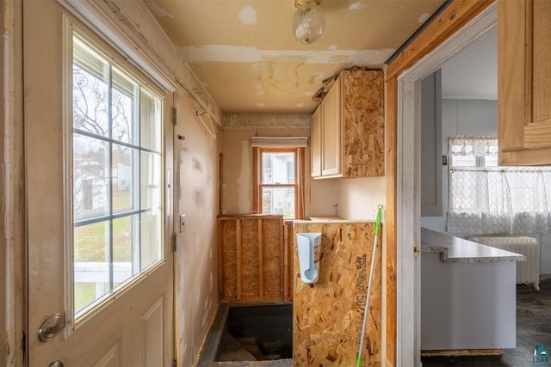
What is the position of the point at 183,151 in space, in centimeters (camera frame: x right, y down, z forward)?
(-68, -24, 179)

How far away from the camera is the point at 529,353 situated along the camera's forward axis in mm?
2062

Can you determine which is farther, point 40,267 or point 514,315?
point 514,315

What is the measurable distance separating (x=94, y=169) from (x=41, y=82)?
34cm

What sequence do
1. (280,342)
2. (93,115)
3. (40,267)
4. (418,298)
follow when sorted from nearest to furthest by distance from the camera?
1. (40,267)
2. (93,115)
3. (418,298)
4. (280,342)

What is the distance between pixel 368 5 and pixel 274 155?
7.44 ft

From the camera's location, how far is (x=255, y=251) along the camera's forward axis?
10.0 feet

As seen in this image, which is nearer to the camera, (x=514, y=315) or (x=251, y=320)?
(x=514, y=315)

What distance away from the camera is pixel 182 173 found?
5.77 ft

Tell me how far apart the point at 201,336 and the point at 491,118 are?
187 inches

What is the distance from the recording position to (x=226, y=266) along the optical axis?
10.00 feet

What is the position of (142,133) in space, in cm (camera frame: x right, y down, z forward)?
(-71, -27, 129)

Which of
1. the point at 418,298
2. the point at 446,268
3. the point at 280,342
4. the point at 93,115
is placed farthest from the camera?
the point at 280,342

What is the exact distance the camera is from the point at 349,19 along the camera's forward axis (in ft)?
4.24

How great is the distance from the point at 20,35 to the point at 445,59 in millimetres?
1815

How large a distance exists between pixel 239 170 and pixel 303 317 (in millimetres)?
1937

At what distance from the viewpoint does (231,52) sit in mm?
1638

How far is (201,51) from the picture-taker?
1630mm

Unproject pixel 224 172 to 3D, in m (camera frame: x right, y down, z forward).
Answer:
(-0.69, -0.15, 3.21)

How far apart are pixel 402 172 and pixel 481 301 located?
1354 millimetres

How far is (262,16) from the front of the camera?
1.26 m

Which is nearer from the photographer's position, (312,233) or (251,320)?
(312,233)

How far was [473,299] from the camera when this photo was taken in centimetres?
196
